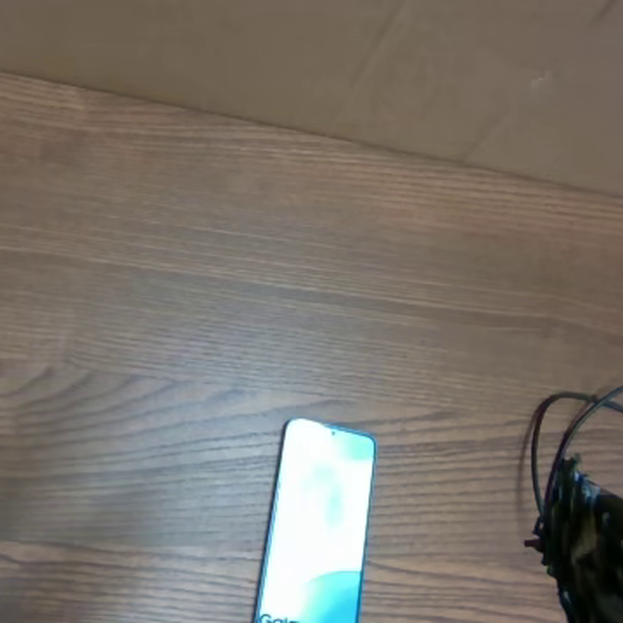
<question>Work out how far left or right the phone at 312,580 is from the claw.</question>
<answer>5.1 centimeters to the right</answer>
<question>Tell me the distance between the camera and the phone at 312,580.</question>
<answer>40.7 centimeters</answer>
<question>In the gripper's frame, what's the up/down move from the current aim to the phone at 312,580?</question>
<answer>28.2 centimeters down</answer>
